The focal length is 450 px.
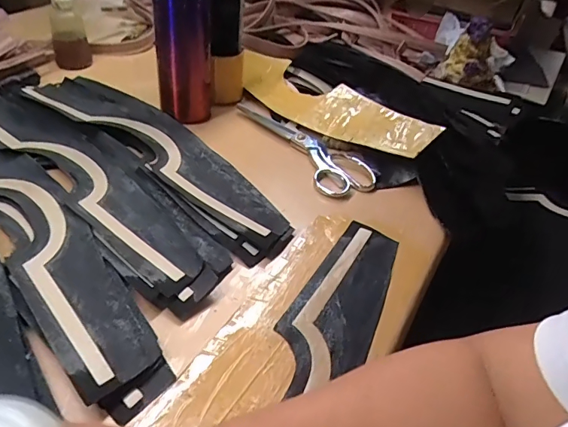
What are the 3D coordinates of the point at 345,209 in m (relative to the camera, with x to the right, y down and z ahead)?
(0.072, -0.004, 0.528)

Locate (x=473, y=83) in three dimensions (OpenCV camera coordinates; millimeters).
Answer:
(316, -216, 763)

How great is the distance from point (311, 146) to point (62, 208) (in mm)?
312

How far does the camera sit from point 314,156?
58.8cm

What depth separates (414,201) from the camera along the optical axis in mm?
535

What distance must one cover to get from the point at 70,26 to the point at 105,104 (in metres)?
0.184

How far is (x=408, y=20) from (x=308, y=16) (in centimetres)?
18.8

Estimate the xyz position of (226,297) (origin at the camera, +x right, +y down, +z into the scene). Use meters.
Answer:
(-0.054, 0.078, 0.418)

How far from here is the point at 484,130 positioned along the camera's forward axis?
67.9 centimetres

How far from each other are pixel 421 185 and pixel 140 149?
0.346 meters

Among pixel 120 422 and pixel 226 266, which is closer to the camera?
pixel 120 422

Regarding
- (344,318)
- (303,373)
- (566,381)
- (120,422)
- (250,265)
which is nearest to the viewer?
(566,381)

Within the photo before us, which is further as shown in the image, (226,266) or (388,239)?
(388,239)

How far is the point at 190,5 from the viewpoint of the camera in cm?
54.5

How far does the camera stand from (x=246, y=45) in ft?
2.198

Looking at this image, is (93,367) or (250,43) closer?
(93,367)

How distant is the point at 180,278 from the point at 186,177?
0.492 ft

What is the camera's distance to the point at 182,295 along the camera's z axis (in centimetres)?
39.9

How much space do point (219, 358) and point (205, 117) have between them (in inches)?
15.16

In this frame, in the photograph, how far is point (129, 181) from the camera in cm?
50.3

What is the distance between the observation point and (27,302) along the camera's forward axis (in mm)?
370

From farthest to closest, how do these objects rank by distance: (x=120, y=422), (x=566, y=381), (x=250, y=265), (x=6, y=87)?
(x=6, y=87), (x=250, y=265), (x=120, y=422), (x=566, y=381)

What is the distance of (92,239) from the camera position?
43.1cm
